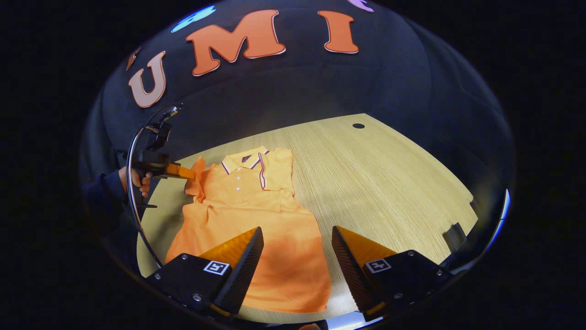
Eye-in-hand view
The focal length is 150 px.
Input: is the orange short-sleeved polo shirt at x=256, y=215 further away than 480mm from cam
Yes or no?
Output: no
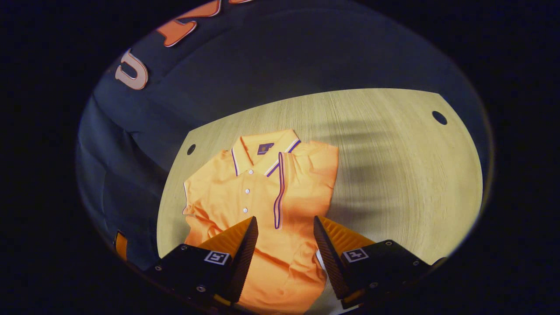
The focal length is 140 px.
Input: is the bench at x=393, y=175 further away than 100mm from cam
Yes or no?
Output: yes
